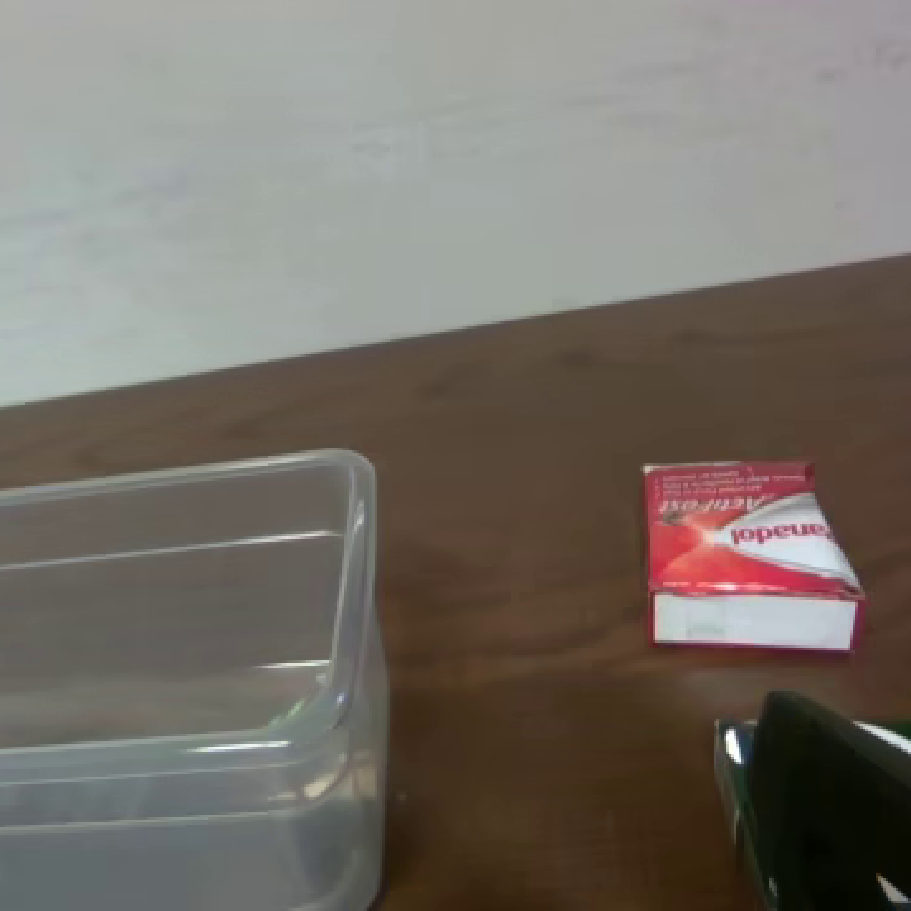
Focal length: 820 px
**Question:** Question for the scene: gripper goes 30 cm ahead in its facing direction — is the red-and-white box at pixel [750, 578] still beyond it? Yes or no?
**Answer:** No

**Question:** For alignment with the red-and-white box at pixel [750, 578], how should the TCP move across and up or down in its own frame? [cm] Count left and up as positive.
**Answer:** (-14.6, -9.3)

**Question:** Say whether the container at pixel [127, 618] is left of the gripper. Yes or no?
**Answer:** Yes

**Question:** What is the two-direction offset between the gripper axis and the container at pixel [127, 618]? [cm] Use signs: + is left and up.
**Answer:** (8.9, -12.9)

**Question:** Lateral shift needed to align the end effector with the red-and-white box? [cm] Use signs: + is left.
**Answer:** -14.6

